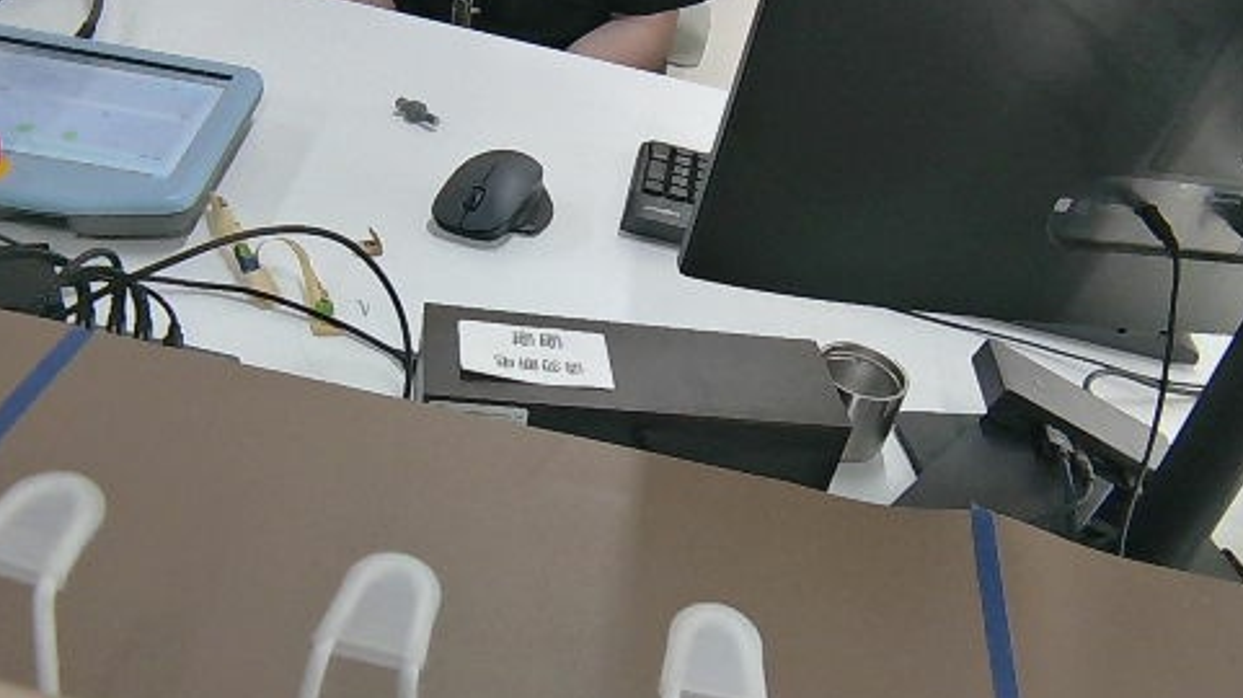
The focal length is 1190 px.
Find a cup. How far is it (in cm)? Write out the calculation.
Pixel: (869, 378)
Endpoints: (860, 346), (880, 450)
Apparent span = √((880 - 860)² + (450 - 346)²) = 106 px
Real span ≈ 6.5 cm
Distance from the camera = focal length × real span / apparent span = 1190 × 6.5 / 106 = 73.0 cm
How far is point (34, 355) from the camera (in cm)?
49.2
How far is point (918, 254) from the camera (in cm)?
59.0
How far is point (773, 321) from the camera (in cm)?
83.0
